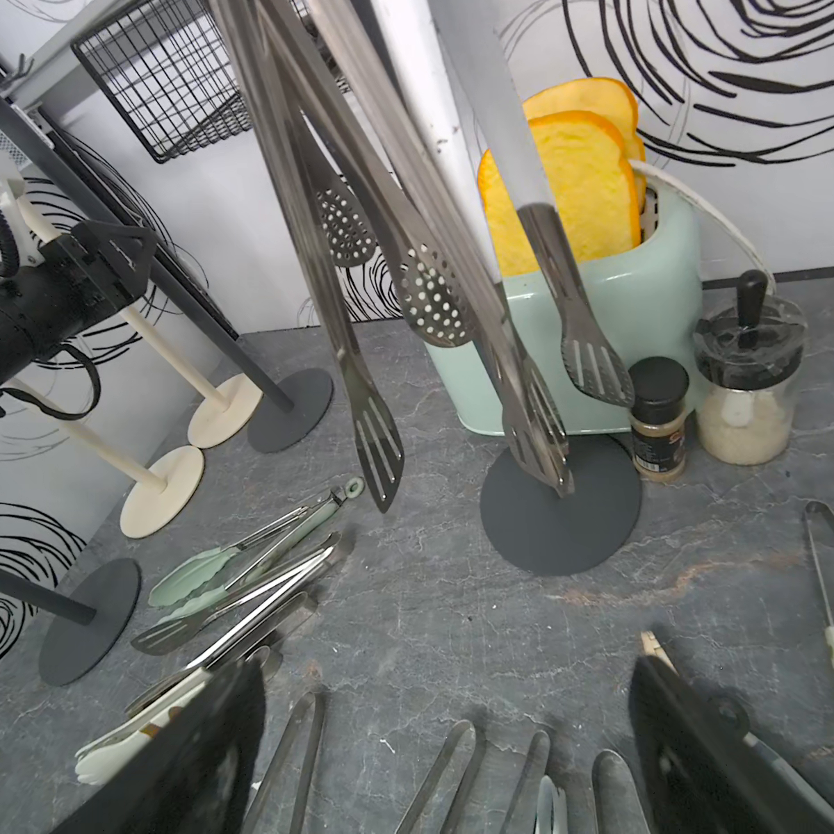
- Suppose another picture is butted against this photo's left edge. Is the spice jar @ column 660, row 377 nearer that shared border than the opposite edge?
- No
- If the camera pans steadily, which direction, left or right, makes the spice jar drop out of view soonest?
- Left
